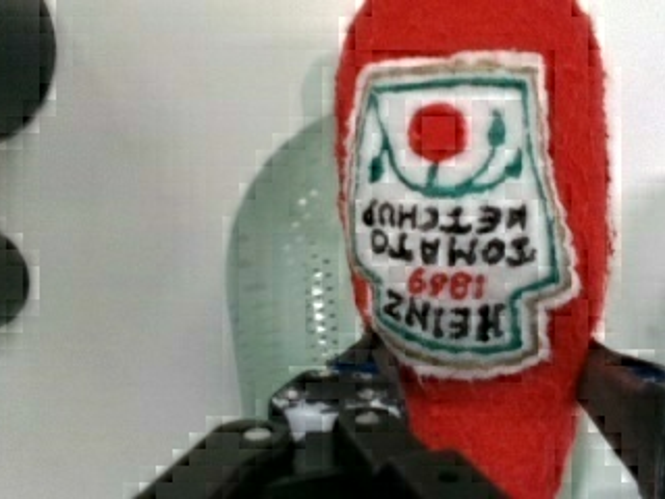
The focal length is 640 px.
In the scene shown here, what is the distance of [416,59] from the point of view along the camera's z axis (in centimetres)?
12.7

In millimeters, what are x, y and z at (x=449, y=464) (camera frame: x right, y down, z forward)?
(16, 29, 87)

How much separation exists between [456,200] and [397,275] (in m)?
0.021

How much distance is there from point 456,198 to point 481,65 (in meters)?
0.027

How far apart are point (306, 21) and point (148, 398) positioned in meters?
0.216

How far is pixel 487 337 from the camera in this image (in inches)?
5.56

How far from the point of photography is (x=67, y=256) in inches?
13.75

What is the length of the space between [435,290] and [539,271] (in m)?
0.022

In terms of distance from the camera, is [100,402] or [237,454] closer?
[237,454]

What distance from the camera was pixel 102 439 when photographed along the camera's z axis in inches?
13.65

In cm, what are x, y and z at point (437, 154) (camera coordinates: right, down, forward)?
(2.1, -1.9, 12.9)

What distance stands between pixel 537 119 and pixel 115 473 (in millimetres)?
307

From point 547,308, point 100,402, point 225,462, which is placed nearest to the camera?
point 225,462

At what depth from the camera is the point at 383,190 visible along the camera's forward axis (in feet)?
0.444

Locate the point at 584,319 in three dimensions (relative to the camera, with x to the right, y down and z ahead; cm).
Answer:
(5.6, 1.6, 14.1)

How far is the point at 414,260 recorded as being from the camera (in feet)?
0.452

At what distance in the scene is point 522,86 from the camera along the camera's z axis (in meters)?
0.123

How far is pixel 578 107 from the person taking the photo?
0.126m

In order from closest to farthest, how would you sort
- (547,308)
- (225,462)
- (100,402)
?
1. (225,462)
2. (547,308)
3. (100,402)

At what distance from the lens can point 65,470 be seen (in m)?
0.346

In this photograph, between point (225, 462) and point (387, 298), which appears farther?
point (387, 298)

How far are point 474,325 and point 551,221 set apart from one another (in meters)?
0.028

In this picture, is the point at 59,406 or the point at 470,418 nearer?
the point at 470,418
